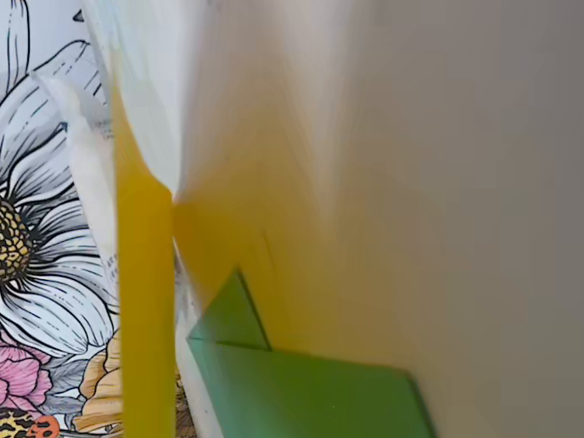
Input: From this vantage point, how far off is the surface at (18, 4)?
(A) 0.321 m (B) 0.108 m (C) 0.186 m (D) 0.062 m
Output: (A) 0.321 m
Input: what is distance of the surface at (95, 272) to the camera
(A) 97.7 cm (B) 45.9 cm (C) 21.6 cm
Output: (B) 45.9 cm
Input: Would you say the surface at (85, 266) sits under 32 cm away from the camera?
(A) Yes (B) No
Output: (B) No
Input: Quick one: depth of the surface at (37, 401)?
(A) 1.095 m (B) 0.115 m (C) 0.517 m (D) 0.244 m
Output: (C) 0.517 m
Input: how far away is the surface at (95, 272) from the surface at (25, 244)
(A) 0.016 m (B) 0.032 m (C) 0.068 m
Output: (C) 0.068 m
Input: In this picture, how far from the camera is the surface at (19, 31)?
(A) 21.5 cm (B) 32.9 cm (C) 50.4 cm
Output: (B) 32.9 cm
